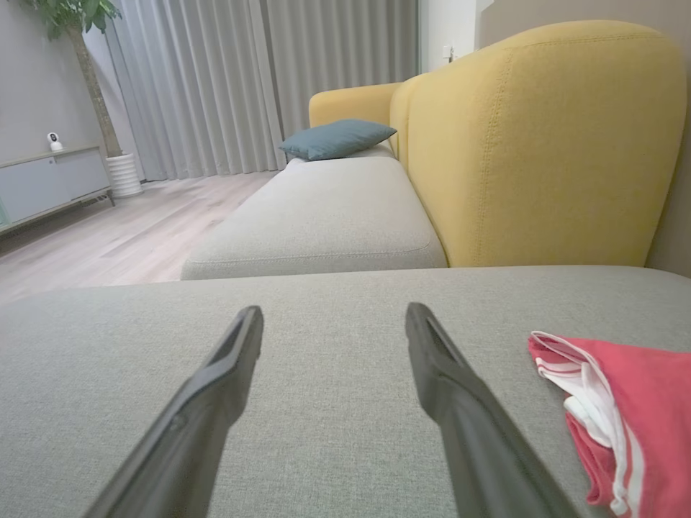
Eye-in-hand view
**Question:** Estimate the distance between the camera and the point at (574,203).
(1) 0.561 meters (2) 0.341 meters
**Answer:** 1

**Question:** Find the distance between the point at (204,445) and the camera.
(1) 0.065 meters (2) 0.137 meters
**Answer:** 1

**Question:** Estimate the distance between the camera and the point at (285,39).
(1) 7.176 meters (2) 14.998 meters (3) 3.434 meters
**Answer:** 3

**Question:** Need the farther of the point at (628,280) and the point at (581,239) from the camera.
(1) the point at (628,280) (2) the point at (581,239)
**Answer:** 2

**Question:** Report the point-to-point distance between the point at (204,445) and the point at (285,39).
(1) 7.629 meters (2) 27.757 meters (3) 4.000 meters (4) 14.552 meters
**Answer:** 3

